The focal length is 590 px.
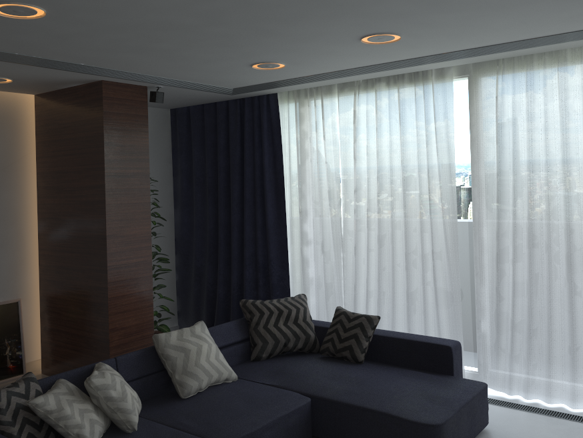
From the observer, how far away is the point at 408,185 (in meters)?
4.97

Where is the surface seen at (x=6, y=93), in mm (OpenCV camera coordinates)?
(-2578, -1131, 5273)

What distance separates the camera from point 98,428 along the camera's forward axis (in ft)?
10.5

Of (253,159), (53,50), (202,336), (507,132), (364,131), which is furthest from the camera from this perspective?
(253,159)

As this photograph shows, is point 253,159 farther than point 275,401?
Yes

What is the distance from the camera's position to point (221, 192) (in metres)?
6.19

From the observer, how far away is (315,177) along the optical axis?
5.59 meters

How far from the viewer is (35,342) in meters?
5.58

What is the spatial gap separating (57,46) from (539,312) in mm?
3795

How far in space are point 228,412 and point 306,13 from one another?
7.66 feet

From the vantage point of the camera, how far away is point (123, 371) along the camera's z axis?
379cm

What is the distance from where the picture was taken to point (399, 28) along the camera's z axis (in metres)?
3.37

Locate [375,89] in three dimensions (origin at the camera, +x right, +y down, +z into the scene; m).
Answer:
(0.74, -1.13, 5.08)

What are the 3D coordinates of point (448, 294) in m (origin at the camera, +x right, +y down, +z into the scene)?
(1.29, 0.61, 4.87)

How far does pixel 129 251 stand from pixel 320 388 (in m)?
2.04

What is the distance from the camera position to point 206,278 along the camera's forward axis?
6419 millimetres

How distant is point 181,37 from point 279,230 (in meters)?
2.72

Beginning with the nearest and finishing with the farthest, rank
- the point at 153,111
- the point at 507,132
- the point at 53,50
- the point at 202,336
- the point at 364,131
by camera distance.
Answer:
the point at 53,50, the point at 202,336, the point at 507,132, the point at 364,131, the point at 153,111

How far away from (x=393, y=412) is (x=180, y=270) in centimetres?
367

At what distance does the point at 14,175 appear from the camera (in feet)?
17.6

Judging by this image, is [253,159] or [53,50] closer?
[53,50]

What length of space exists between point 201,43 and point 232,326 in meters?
2.20

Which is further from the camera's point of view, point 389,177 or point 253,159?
point 253,159
